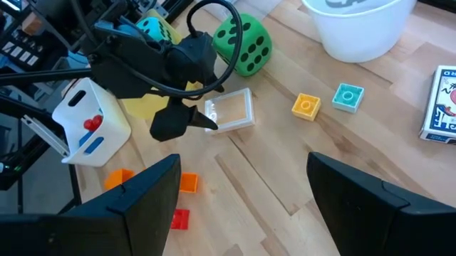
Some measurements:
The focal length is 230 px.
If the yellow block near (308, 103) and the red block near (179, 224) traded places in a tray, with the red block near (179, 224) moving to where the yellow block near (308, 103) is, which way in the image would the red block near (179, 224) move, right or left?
right

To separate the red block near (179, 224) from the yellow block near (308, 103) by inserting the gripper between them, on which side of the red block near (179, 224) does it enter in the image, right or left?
right

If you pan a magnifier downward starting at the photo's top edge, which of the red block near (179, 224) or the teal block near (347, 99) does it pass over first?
the teal block

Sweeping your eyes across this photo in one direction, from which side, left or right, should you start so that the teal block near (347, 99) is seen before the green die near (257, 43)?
right

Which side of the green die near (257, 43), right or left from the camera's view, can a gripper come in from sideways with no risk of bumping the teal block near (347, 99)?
left

